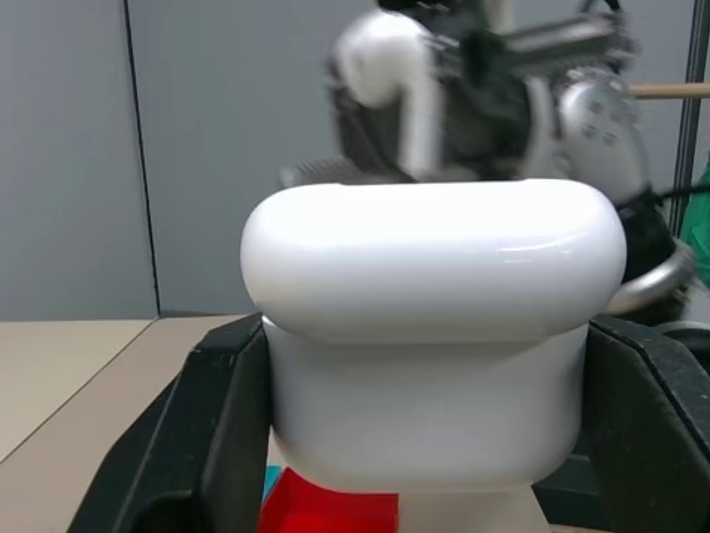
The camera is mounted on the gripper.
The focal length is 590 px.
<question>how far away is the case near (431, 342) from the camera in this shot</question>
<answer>Roughly 8.3 cm.</answer>
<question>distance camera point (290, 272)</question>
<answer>About 7.6 cm.</answer>
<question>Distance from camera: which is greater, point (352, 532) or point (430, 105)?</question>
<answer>Point (352, 532), it's more distant.</answer>
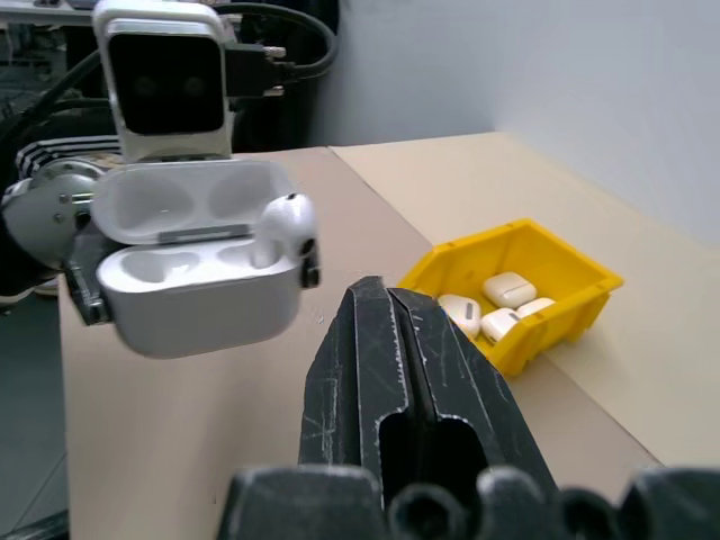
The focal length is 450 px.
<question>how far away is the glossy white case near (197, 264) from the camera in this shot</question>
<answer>Roughly 11.8 cm.</answer>
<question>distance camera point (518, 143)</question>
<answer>About 81.8 cm.</answer>
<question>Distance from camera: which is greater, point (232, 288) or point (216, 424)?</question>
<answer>Point (216, 424), it's more distant.</answer>
